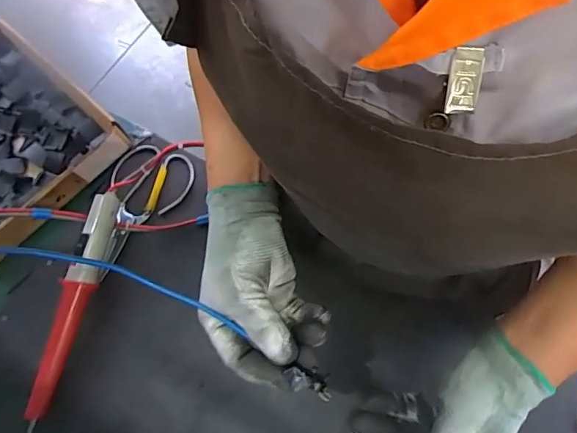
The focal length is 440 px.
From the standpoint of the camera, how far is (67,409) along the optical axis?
0.557 m

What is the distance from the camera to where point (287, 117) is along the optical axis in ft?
0.644

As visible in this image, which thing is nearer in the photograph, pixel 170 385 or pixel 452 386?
pixel 452 386

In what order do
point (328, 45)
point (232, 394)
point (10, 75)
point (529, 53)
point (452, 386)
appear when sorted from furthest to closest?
point (10, 75)
point (232, 394)
point (452, 386)
point (328, 45)
point (529, 53)

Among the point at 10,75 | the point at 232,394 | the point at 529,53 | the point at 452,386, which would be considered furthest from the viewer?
the point at 10,75

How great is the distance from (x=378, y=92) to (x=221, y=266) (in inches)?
8.29

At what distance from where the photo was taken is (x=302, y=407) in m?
0.535

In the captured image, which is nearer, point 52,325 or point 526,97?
point 526,97

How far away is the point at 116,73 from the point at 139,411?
1.541 metres

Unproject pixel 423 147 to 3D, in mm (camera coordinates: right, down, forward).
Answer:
(48, -25, 151)

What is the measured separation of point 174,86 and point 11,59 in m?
1.055

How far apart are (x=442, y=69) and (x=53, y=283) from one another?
558 millimetres

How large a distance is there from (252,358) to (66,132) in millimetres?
493

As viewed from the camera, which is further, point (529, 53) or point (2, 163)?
point (2, 163)

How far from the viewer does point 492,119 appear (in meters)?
0.164

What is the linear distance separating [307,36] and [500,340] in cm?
28.1

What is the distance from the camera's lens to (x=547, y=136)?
0.152 meters

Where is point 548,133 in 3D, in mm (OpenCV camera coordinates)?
(97, -31, 152)

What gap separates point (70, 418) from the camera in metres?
0.553

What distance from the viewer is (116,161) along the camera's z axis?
65.9 centimetres

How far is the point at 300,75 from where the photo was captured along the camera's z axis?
16.1 centimetres

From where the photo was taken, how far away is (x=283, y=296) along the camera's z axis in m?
0.393

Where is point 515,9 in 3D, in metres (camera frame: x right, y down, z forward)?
(0.070, -0.064, 0.125)
